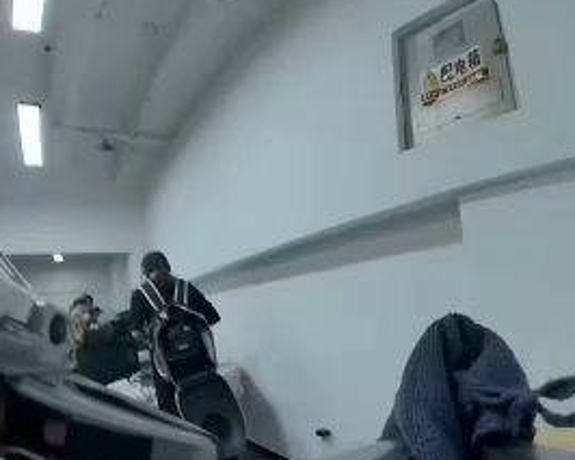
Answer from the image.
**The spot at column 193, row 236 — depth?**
About 3.31m

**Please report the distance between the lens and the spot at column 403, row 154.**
About 1.16m

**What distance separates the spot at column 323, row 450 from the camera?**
About 1.82m

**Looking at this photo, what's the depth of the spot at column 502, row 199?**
About 0.84m

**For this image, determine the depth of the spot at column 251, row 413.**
About 2.65m

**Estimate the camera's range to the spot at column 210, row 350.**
About 2.03m

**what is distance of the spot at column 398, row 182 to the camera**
About 1.17m

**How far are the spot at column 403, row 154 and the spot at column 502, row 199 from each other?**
About 0.43m

